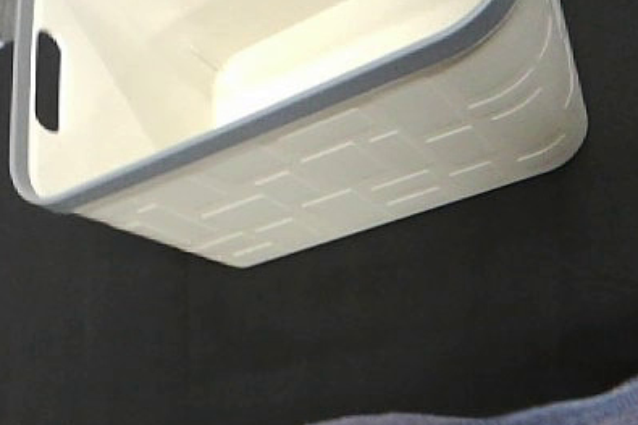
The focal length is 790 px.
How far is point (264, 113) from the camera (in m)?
0.43
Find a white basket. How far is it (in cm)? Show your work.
Pixel: (423, 168)
Edge pixels: (12, 105), (583, 105)
Apparent span = 583 - 12 = 571 px
Actual span ≈ 38.8 cm
Distance = focal length × actual span / apparent span = 790 × 38.8 / 571 = 53.7 cm
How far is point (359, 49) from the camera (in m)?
0.66
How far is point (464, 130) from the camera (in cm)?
47.3
